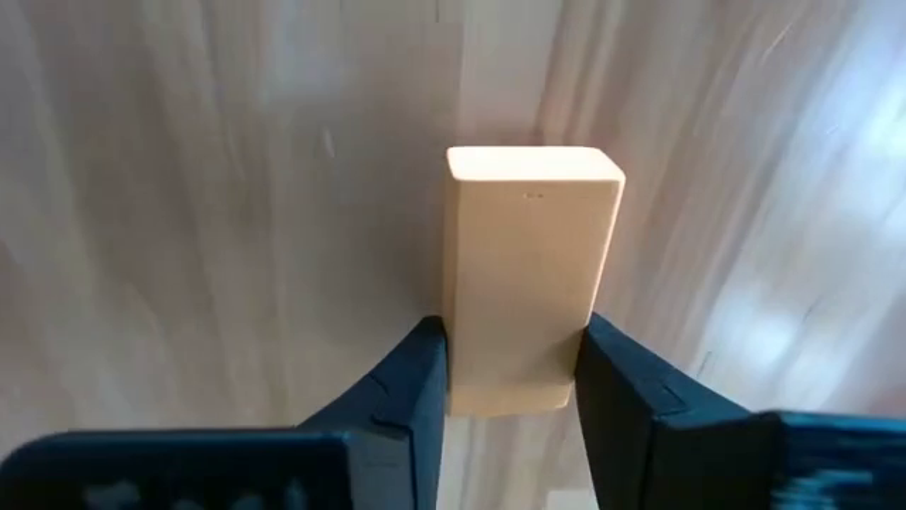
Side to side, the width of the plain plank at (531, 269) is about 30 millimeters.
The depth of the plain plank at (531, 269) is 86 millimeters.
